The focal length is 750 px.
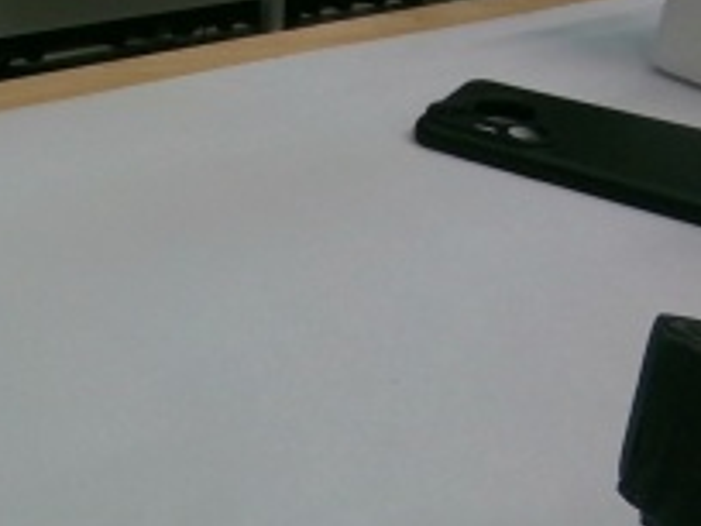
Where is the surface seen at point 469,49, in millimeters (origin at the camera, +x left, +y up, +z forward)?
(-70, 132, 498)

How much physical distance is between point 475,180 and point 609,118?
8.5 centimetres

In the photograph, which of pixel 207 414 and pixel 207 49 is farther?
pixel 207 49

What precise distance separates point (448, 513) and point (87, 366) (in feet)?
0.384

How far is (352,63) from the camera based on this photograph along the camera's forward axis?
468 millimetres

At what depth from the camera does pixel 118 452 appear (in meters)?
0.201

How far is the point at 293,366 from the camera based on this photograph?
0.785 ft

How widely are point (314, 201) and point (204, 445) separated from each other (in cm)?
14.5

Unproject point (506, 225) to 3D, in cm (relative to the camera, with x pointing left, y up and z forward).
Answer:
(-6.1, 1.5, 32.4)

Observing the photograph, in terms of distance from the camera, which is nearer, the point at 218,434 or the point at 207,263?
the point at 218,434

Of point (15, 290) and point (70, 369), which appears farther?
point (15, 290)

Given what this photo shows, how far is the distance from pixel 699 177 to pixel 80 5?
1.579m

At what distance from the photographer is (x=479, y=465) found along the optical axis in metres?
0.214

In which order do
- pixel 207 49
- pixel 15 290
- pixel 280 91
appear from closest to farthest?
1. pixel 15 290
2. pixel 280 91
3. pixel 207 49

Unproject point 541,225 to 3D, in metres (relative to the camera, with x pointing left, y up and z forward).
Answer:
(-0.075, 0.015, 0.327)

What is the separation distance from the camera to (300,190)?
0.334 meters

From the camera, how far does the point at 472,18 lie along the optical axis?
613mm

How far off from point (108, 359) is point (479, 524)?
0.121m

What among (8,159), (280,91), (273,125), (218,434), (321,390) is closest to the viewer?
(218,434)

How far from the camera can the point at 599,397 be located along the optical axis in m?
0.244

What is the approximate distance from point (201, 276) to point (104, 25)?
5.313 feet

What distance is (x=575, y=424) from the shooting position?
232mm

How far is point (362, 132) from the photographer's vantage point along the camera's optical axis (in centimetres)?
38.7
